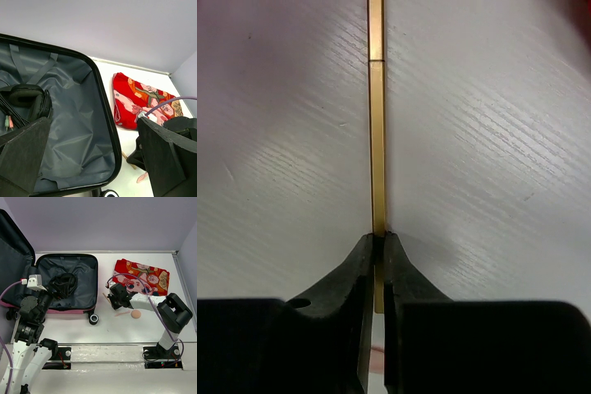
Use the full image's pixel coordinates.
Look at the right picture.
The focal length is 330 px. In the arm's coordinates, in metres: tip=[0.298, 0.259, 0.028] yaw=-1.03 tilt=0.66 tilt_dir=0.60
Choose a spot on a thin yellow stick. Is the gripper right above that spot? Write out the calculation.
Thin yellow stick: at (377, 122)
Spot straight below the gripper: (380, 241)
Error right in the picture ≈ 0.000 m
Error up in the picture ≈ 0.052 m
Picture right, in the arm's axes = (cos(yaw), sin(yaw)) = (cos(-1.03), sin(-1.03)) = (0.515, -0.857)
Picture up, in the arm's axes = (-sin(yaw), cos(yaw)) = (0.857, 0.515)
Move = error right × picture right + error up × picture up = 0.000 × (0.515, -0.857) + 0.052 × (0.857, 0.515) = (0.045, 0.027) m
Goal = tip + move = (0.298, 0.259) + (0.045, 0.027) = (0.343, 0.286) m
Distance to move = √(0.045² + 0.027²) = 0.052 m
Lined up (within 0.02 m)? 0.052 ≥ 0.02, so no
